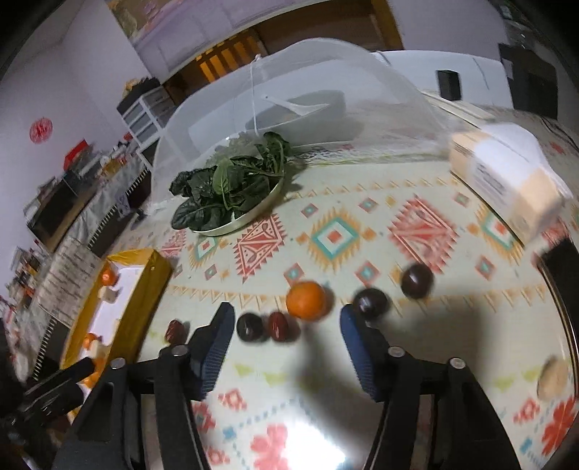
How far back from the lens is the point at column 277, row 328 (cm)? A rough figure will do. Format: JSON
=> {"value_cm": 17}
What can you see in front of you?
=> I can see an orange, some small dark round items, leafy greens in a bowl, a white mesh cover and a yellow-sided tray.
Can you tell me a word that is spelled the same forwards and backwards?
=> The word "level" reads the same in both directions.
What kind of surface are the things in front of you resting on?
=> A table with a patterned cloth
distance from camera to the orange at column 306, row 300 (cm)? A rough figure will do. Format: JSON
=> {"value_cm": 16}
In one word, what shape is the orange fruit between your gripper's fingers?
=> Round
